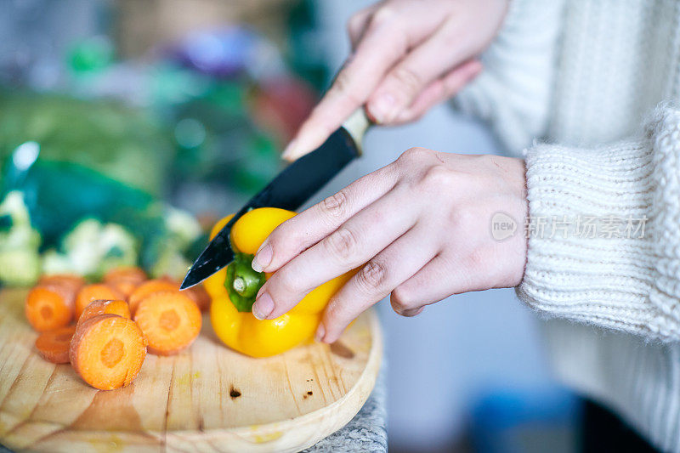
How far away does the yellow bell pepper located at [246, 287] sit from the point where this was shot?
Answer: ~43.4 centimeters
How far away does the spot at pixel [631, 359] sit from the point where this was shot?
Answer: ~51.9 centimeters
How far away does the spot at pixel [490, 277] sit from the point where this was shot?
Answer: ~38.8 centimeters
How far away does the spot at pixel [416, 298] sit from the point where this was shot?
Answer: ~39.5 centimeters
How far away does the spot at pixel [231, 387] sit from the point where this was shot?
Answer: ~41.3 centimeters
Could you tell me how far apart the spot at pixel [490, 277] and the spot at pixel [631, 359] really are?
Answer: ~19.1 centimeters
